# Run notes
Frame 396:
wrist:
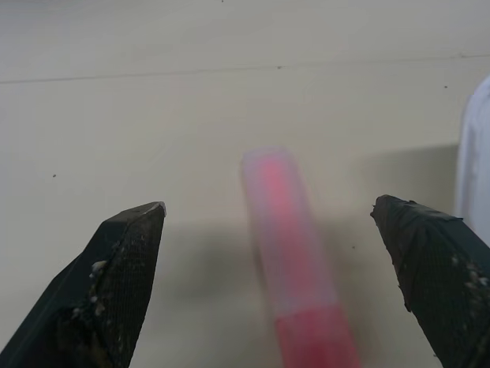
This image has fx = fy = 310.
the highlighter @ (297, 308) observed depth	11.8 cm.
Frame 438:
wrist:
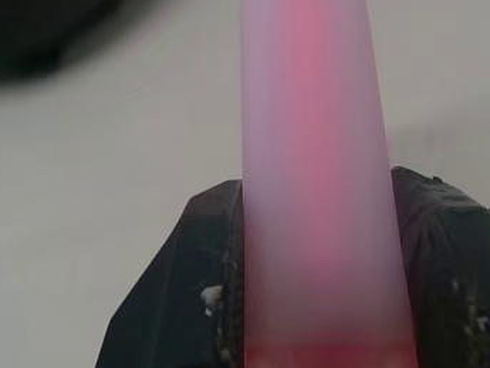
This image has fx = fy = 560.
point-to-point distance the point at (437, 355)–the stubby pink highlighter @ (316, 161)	3.3 cm.
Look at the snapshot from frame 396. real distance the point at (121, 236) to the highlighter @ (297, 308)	7.7 cm.
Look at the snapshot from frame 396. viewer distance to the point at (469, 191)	9.4 cm.
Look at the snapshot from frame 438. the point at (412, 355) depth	7.9 cm.
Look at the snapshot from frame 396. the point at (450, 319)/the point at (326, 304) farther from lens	The point at (326, 304).
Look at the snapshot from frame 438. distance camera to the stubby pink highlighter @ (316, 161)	8.7 cm.
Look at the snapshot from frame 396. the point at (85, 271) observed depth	6.2 cm.
